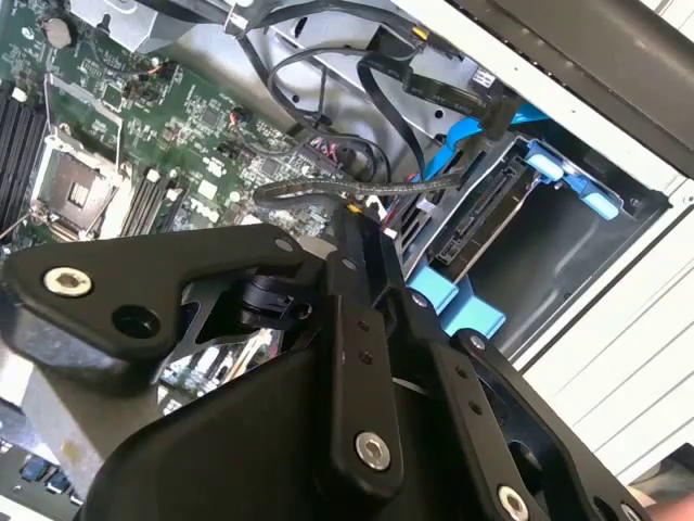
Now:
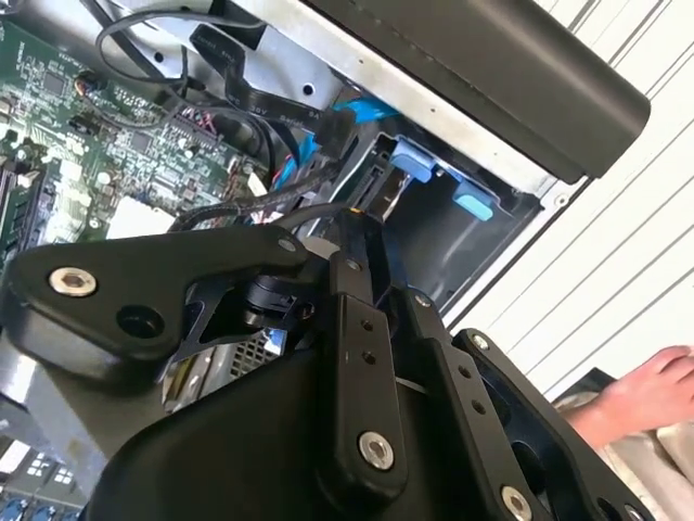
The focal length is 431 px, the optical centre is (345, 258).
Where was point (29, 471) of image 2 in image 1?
hidden
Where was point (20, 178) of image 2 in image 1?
[169, 192]
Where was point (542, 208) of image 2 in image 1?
[670, 206]
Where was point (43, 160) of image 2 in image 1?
[188, 179]
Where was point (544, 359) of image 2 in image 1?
[640, 418]
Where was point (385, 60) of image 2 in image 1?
[536, 68]
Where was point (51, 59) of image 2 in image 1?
[213, 97]
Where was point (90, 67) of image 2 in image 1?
[241, 104]
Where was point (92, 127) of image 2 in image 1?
[234, 152]
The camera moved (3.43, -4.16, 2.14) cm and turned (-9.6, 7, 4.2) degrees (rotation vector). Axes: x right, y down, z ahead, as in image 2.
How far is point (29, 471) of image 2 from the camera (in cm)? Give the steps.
Same point in image 1: hidden, so can't triangulate
Depth by eye: about 34.2 cm
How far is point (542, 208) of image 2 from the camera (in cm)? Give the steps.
Same point in image 1: (670, 206)
Lens distortion: small
Corrected for the turn = (670, 206) rotated by (9.6, -7, -4.2) degrees = (597, 117)
Parallax in y = 117 - 208 = -91 px
Pixels from centre = 117 - 258 = -141 px
Depth = (focal length * move down - pixels from centre * move ahead) / parallax = (431 * (-4.16) - (-141) * 2.14) / (-91) = (-1792.96 - (-301.74)) / (-91) = -1491.22 / (-91) = 16.4 cm
